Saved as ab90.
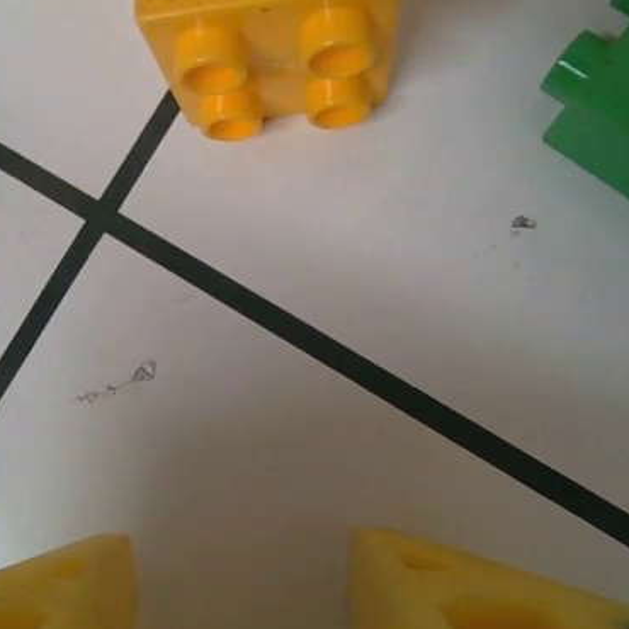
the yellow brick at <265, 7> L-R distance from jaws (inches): right by 0.1
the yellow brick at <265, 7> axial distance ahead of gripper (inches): 0.7
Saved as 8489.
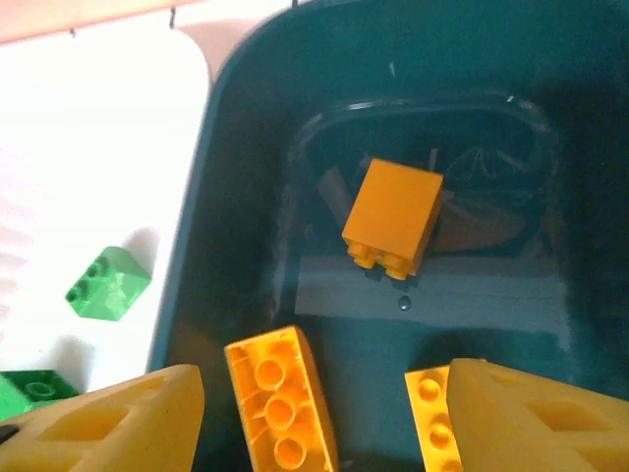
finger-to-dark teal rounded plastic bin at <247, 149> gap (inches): 4.9
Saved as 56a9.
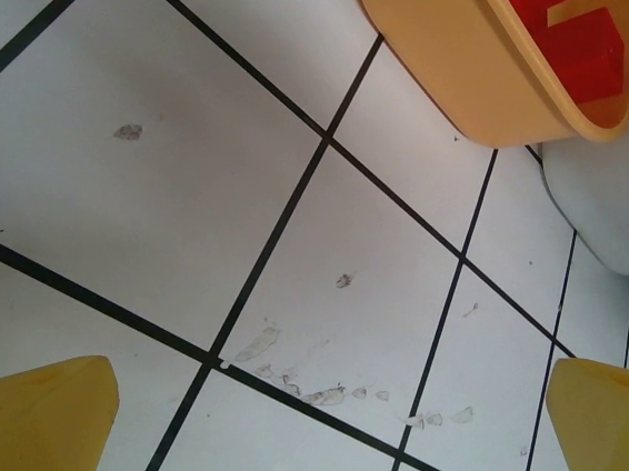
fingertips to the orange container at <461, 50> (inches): 6.1
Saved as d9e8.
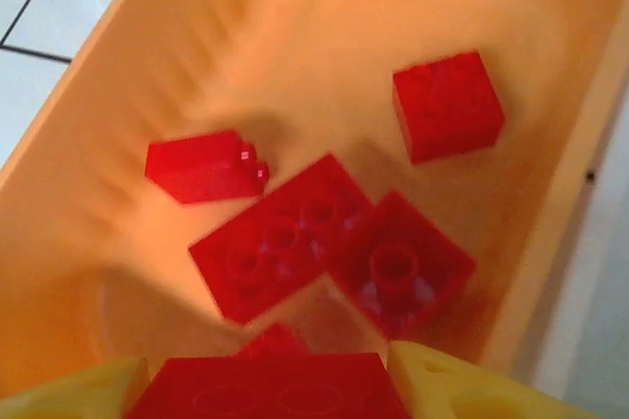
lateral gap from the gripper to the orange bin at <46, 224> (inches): left by 3.1
